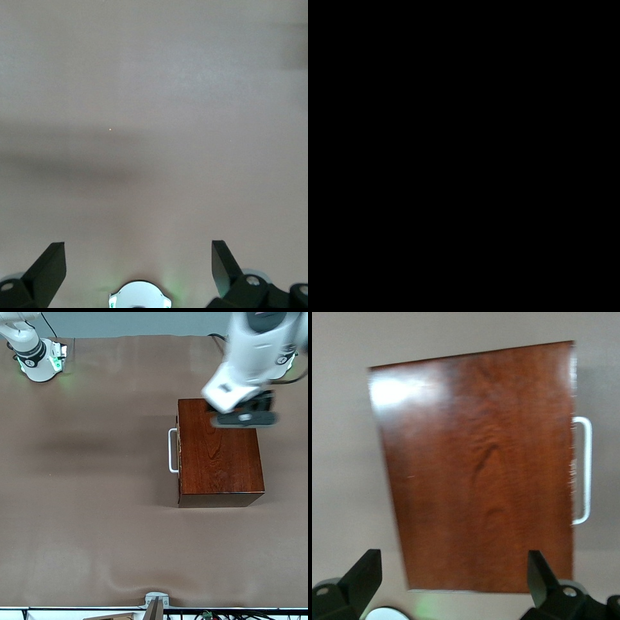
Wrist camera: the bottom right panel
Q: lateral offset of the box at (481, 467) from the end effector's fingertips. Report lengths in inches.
right 1.0 inches

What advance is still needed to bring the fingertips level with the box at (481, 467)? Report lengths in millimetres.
175 millimetres

